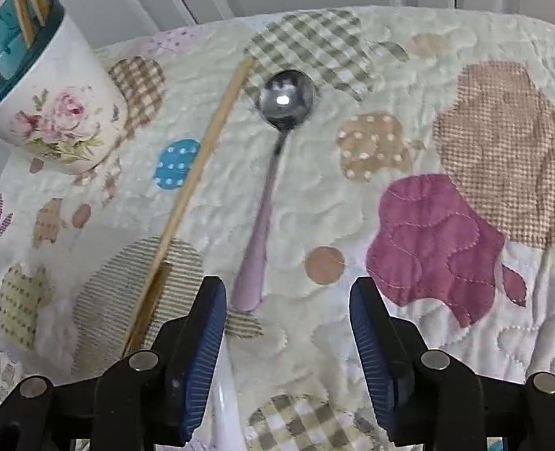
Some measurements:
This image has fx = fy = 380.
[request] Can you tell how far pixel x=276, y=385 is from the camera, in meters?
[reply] 0.189 meters
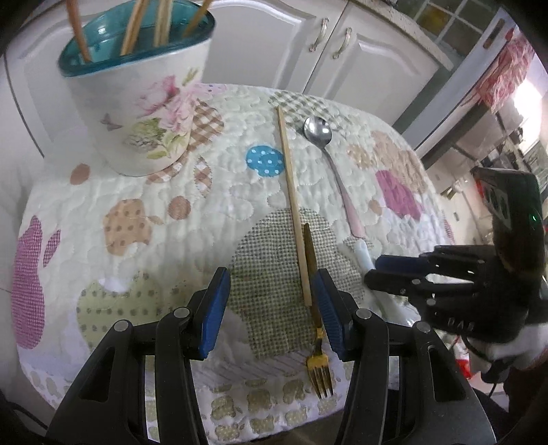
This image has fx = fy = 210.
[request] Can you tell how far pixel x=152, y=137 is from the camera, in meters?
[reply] 0.127 meters
